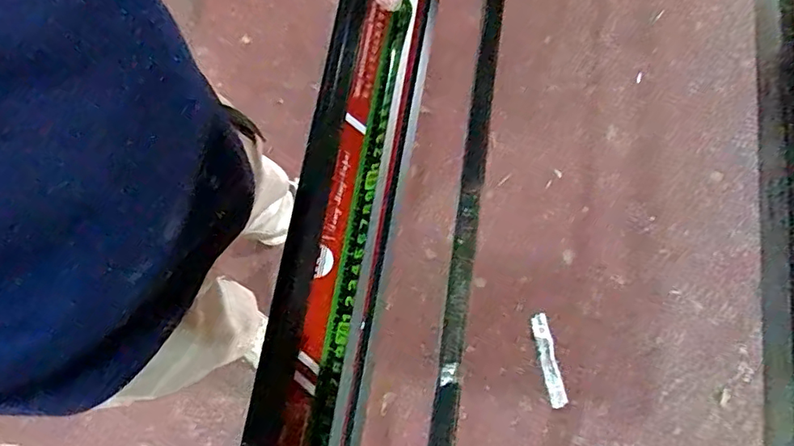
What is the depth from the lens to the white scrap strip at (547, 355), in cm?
135.3
